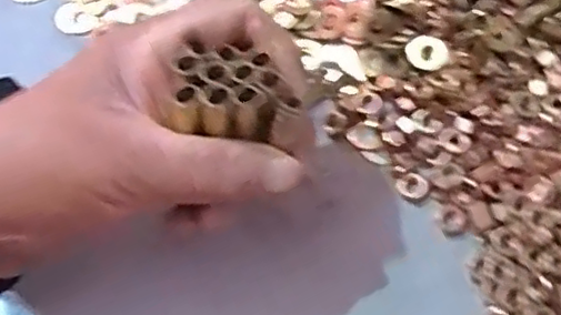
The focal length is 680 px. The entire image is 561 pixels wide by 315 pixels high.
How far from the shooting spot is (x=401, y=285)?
0.298 metres

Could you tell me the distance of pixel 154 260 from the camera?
0.319 metres

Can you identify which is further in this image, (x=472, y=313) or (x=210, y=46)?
(x=472, y=313)

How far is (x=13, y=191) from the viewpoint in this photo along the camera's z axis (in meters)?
0.246

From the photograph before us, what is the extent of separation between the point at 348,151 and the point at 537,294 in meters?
0.107

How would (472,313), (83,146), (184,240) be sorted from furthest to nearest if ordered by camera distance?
(184,240), (472,313), (83,146)

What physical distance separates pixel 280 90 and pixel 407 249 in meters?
0.102

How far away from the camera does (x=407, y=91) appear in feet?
1.022

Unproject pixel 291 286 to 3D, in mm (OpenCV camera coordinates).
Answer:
(6, 56, 305)

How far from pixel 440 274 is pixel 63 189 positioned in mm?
155

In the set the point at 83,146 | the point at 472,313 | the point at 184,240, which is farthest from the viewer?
the point at 184,240

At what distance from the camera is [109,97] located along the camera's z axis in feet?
0.803

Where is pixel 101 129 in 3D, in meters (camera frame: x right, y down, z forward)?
(-0.056, -0.010, 0.236)

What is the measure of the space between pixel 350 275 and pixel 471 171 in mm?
71

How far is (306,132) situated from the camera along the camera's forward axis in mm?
257

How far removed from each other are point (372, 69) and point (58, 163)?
0.148 meters

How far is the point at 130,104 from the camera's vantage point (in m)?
0.245

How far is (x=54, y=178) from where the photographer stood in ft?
0.791

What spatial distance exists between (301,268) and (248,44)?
0.352ft

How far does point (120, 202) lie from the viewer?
246mm

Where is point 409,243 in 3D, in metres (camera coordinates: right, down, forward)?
(0.058, 0.039, 0.302)

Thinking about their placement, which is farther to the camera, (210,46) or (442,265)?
(442,265)

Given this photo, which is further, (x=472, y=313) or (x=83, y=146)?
(x=472, y=313)
